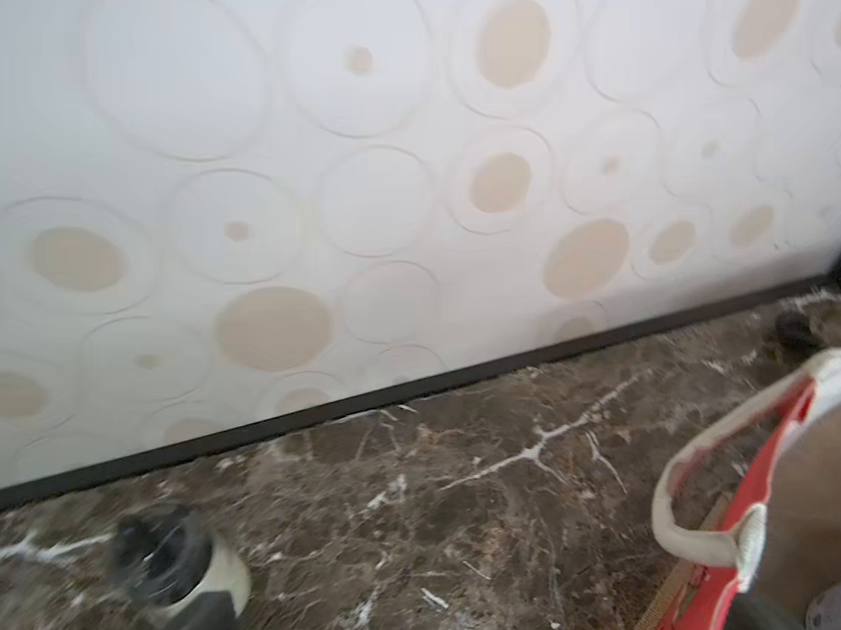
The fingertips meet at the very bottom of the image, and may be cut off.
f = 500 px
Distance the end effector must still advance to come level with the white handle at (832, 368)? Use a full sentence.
Counting only the direction the gripper points, the white handle at (832, 368) is ahead of the jaw tips by 189 millimeters.

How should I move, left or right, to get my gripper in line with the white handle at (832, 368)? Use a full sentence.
Relative to my fingers, the white handle at (832, 368) is on my right.

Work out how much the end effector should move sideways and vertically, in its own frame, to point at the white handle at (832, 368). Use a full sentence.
It's 205 millimeters to the right and 60 millimeters down in the gripper's frame.

